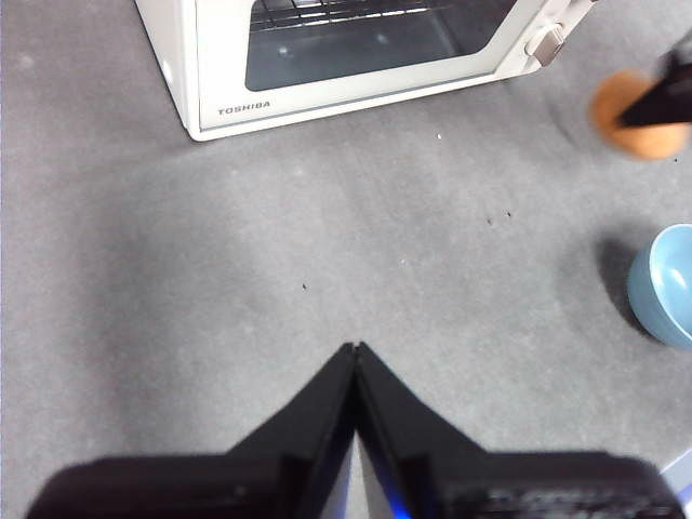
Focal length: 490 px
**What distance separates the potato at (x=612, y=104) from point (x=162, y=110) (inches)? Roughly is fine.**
15 inches

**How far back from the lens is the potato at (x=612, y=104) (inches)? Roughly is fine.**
17 inches

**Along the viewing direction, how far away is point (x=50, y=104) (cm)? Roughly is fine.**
40 centimeters

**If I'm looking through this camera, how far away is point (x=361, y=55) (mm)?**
464 millimeters

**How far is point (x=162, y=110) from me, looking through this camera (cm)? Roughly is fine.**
42 centimeters

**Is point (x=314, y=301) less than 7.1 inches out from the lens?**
no

